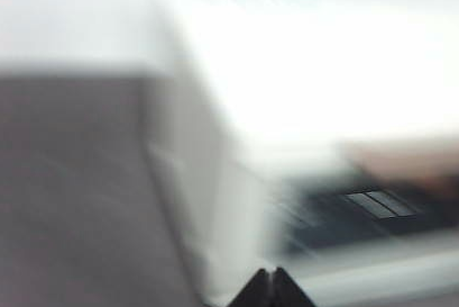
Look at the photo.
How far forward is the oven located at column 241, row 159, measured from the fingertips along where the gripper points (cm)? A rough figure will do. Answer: About 20 cm.
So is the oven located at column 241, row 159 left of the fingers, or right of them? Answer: Left, judging by the image.
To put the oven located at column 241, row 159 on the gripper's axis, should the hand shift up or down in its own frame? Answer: It's down.
